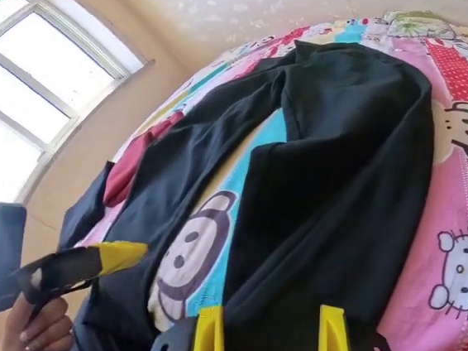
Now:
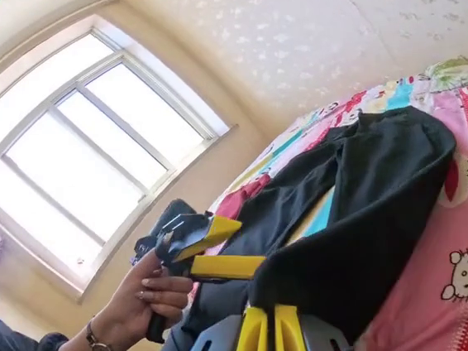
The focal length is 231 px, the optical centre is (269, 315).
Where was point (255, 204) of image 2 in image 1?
[162, 148]
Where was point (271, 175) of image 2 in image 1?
[185, 111]
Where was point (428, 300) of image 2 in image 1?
[413, 303]
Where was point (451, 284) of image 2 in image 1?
[442, 284]
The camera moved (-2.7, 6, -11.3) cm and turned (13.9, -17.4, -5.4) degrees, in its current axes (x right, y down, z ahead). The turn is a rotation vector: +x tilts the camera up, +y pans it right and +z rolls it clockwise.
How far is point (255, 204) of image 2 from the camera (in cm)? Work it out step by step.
Same point in image 1: (162, 148)
Lens distortion: too large to triangulate
Depth ≈ 70.2 cm
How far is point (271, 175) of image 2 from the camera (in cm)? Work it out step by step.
Same point in image 1: (185, 111)
Lens distortion: too large to triangulate
Depth ≈ 94.9 cm
